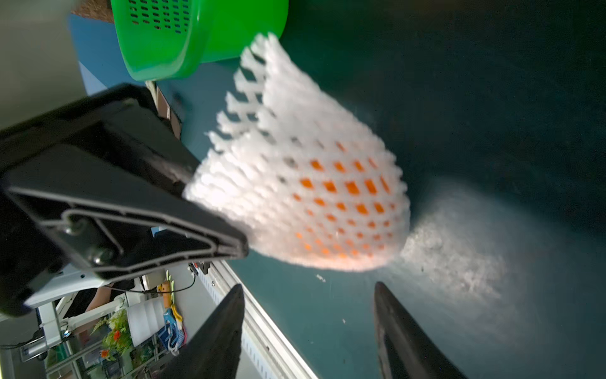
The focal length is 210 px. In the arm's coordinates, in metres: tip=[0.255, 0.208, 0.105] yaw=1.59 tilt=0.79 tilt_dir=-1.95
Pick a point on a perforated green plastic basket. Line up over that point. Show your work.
Perforated green plastic basket: at (173, 34)
Where the gripper would land: (390, 229)
Gap right in the image ≈ -0.307 m
Gap up in the image ≈ 0.200 m
Image right, in the arm's axes = (cos(yaw), sin(yaw)) = (cos(1.59), sin(1.59)) = (-0.019, 1.000)
Image up, in the arm's axes = (-sin(yaw), cos(yaw)) = (-1.000, -0.019)
Move = gap right × image right + gap up × image up = -0.307 × (-0.019, 1.000) + 0.200 × (-1.000, -0.019) = (-0.194, -0.311) m
Target = tip + move = (0.255, 0.208) + (-0.194, -0.311) = (0.061, -0.103) m
Distance to move = √((-0.194)² + (-0.311)²) = 0.367 m
Lined up before the move (within 0.02 m)? 0.367 ≥ 0.02, so no
